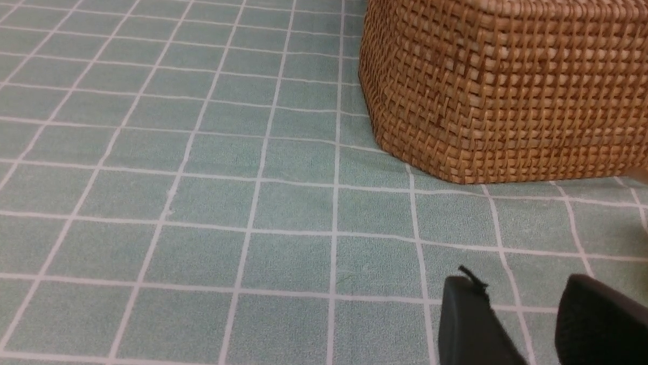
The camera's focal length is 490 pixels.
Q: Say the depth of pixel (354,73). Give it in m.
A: About 0.410 m
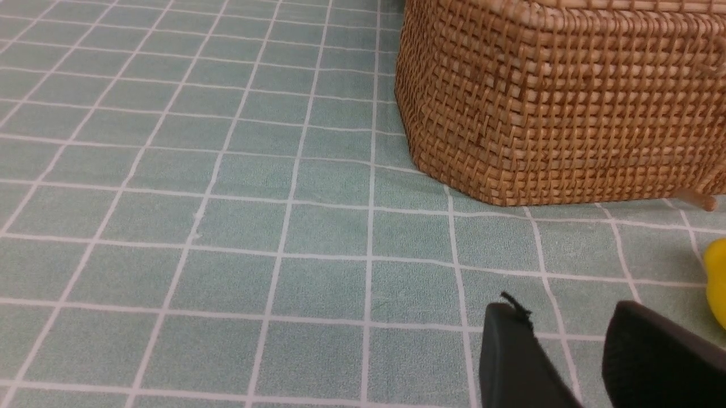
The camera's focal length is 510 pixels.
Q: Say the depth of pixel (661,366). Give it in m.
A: About 0.098 m
